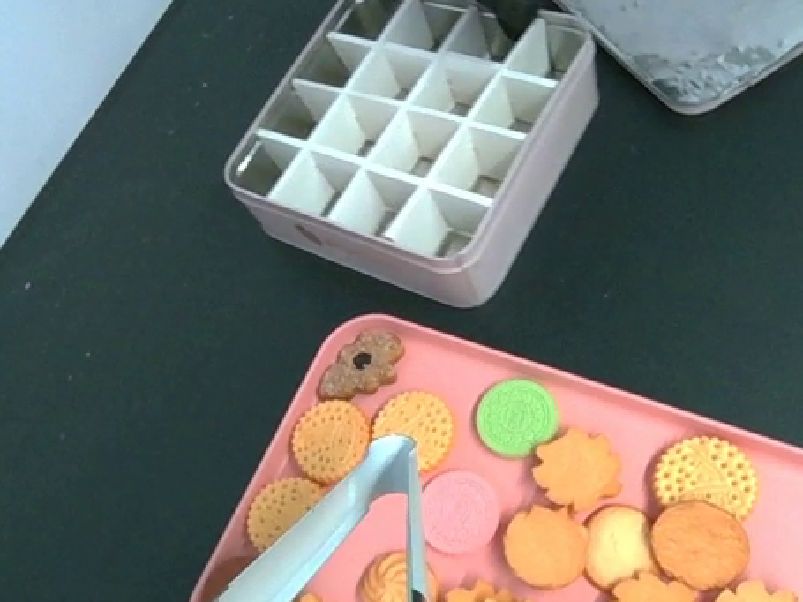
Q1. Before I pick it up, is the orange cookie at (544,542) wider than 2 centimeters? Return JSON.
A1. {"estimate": true}

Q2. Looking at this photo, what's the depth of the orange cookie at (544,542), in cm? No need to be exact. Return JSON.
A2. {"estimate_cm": 38}

